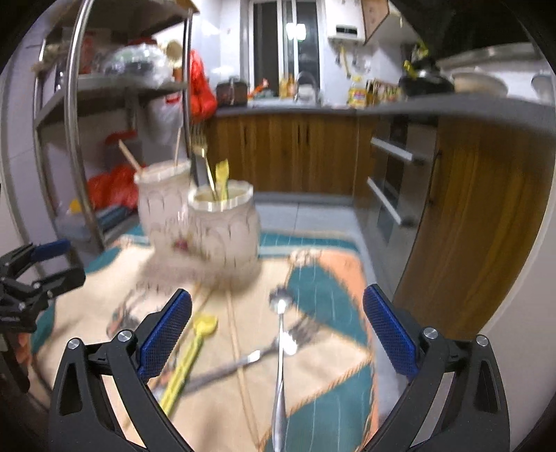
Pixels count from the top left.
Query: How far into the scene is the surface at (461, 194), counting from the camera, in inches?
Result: Close to 12.8 in.
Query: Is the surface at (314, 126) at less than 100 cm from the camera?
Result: No.
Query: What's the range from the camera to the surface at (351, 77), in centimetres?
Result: Its depth is about 154.1 cm.
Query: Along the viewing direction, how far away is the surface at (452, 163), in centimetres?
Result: Close to 35.1 cm.
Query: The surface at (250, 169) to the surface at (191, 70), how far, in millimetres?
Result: They're about 902 mm apart.
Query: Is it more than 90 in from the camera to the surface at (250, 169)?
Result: No.
